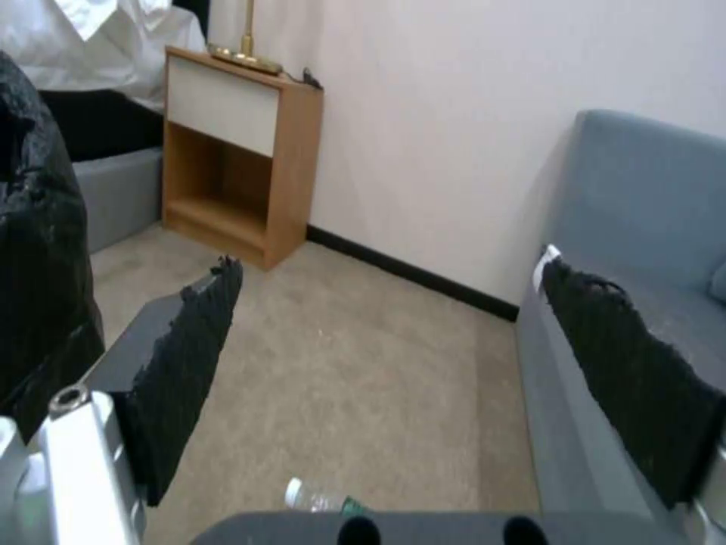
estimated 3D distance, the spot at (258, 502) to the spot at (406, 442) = 31.2 cm.
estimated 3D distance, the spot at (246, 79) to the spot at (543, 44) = 89.8 cm.
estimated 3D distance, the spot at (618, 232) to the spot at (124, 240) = 145.5 cm.
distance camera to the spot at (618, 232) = 102.9 cm.
